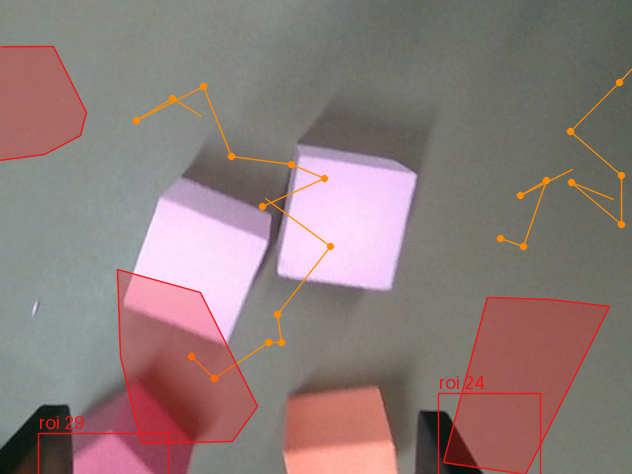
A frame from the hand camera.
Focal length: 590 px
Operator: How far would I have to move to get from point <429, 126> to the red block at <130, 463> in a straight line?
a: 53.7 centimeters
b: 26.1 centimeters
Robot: b
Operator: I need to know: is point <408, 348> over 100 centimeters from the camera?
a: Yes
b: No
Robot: b
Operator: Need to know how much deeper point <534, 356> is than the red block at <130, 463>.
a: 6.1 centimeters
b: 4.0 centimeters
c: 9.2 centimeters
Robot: a
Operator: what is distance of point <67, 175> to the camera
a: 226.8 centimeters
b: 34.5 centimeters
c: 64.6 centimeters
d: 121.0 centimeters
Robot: b
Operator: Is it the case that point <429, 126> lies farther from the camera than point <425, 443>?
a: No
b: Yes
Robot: b
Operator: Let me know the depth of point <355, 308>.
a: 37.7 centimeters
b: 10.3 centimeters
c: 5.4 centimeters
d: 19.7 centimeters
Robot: a
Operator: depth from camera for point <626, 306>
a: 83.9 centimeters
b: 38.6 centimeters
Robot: b
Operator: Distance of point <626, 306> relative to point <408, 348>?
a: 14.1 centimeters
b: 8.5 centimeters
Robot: a
